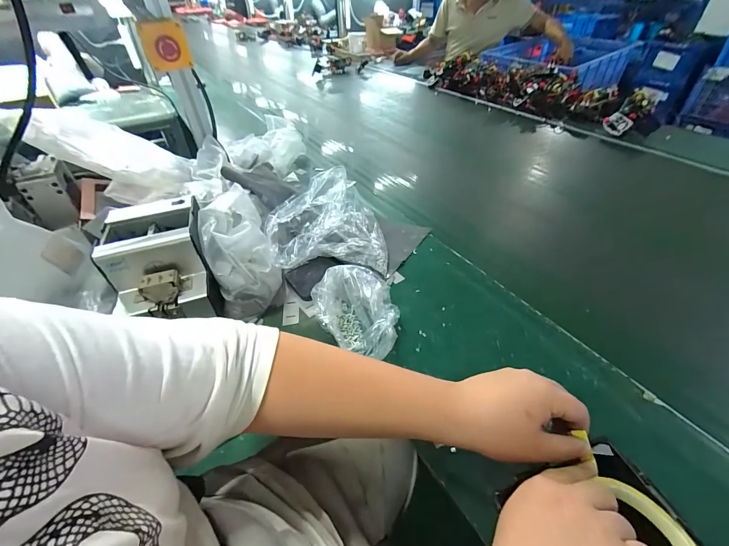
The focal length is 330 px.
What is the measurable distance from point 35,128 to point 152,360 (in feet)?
1.92

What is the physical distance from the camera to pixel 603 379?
1.437 ft

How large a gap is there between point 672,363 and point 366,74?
78.07 inches

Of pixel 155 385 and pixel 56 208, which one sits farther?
pixel 56 208

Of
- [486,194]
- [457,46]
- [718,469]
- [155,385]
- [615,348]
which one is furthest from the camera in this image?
[457,46]

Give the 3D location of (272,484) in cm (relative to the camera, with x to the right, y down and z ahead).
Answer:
(-12.5, 28.8, 45.0)

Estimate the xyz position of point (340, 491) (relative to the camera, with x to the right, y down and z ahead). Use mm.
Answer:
(-35, 317, 480)

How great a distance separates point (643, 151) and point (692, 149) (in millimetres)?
153

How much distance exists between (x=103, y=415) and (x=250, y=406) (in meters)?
0.11

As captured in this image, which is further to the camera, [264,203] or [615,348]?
[615,348]

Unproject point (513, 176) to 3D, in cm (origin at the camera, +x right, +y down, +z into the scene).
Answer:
(43.2, -28.0, 96.4)

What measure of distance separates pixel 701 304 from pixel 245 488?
0.88 meters

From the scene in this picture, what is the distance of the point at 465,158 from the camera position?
105.2 cm

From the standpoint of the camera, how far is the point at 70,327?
0.22 metres

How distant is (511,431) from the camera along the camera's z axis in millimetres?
285

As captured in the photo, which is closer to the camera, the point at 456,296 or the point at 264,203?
the point at 456,296

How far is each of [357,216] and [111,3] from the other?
1.88 metres

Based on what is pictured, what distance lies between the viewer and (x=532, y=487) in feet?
0.86

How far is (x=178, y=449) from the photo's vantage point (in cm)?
28.8

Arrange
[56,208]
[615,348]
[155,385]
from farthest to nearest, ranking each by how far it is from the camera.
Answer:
[615,348]
[56,208]
[155,385]

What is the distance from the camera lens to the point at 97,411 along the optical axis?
21.3 centimetres

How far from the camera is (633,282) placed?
0.72 meters

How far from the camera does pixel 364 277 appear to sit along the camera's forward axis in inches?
20.78
